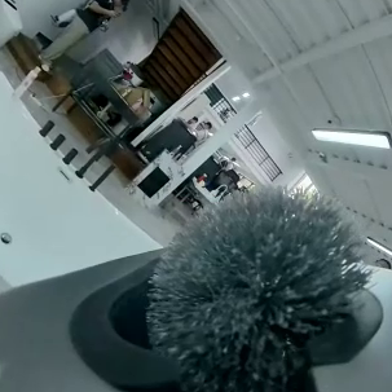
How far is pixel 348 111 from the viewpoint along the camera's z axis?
69.47 inches

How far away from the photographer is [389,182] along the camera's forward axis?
5.963 ft

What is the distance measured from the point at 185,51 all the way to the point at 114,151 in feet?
7.936

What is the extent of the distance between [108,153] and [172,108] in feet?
4.318

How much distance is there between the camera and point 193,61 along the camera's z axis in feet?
10.878

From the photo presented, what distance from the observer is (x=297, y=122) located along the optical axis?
117.21 inches

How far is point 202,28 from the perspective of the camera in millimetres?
2452

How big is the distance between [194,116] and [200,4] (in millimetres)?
2077

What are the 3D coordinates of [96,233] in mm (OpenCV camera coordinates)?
(-435, 174, 850)

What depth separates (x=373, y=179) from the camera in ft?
6.835

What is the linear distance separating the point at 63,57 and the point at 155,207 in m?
3.161

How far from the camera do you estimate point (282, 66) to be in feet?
6.398

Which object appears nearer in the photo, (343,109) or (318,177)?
(343,109)

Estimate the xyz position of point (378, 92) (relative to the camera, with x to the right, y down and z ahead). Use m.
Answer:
(1.763, -0.932, 1.208)

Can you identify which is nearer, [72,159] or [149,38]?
[72,159]

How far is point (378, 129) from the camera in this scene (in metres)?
1.556

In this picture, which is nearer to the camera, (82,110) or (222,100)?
(82,110)

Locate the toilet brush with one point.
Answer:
[256, 318]
